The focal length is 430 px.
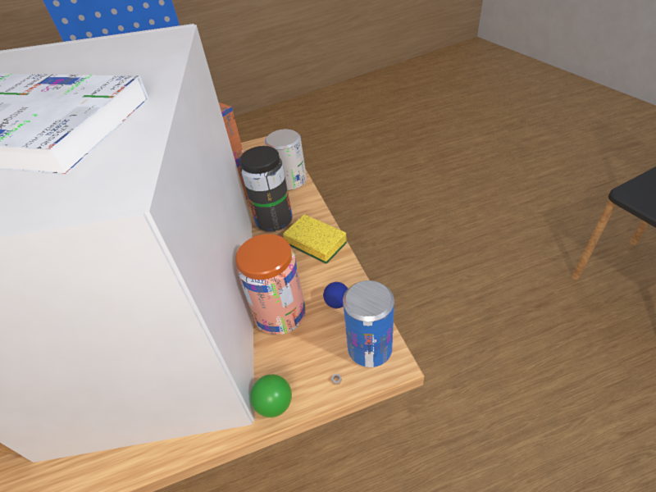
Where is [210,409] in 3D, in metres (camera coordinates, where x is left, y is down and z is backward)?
(0.145, 0.201, -0.525)

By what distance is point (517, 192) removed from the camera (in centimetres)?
229.9

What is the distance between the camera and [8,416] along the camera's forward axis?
472 millimetres

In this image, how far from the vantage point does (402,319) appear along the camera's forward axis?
1.791 meters

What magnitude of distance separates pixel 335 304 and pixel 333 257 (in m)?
0.127

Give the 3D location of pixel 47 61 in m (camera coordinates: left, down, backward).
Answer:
(0.365, -0.240, -0.554)

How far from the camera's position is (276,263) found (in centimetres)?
57.3

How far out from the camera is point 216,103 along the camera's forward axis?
673mm

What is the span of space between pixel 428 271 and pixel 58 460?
1.634 m

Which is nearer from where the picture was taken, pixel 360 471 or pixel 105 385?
pixel 105 385

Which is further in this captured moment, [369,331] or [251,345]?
[251,345]

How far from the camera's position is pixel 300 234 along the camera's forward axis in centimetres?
78.3

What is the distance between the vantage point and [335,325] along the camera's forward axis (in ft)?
2.194

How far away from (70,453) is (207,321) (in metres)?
0.323

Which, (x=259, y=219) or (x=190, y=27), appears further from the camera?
(x=259, y=219)

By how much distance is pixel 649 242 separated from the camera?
77.60 inches

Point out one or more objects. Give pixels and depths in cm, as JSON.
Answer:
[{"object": "jar", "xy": [266, 188], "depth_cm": 75.5}, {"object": "can", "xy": [369, 322], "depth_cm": 53.0}, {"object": "sponge", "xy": [315, 239], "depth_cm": 77.1}, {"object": "ball", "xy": [271, 395], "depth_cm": 54.1}]

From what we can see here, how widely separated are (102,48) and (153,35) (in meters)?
0.069
